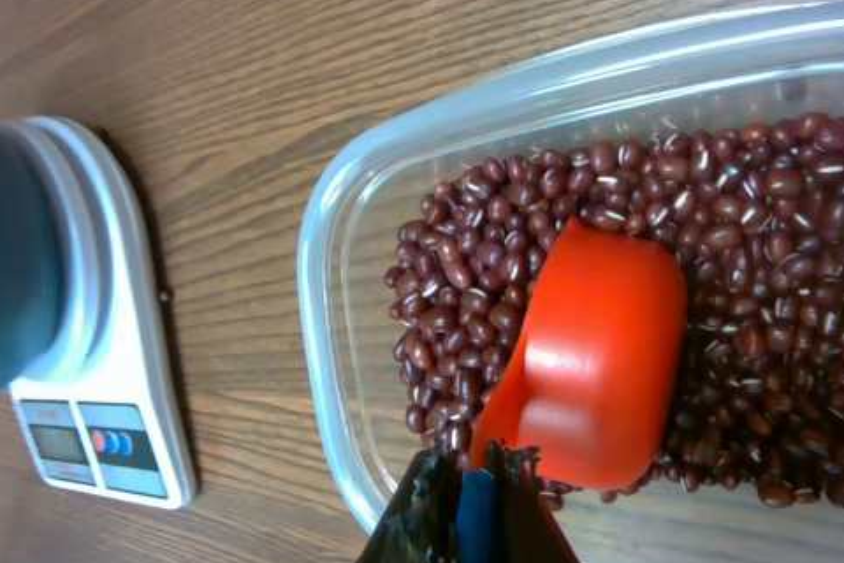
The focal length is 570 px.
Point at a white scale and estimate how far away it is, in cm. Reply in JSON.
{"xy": [94, 400], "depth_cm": 31.5}
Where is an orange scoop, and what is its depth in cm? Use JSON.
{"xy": [579, 405], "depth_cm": 12.8}
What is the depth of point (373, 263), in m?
0.232
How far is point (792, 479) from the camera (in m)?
0.135
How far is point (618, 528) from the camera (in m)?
0.193
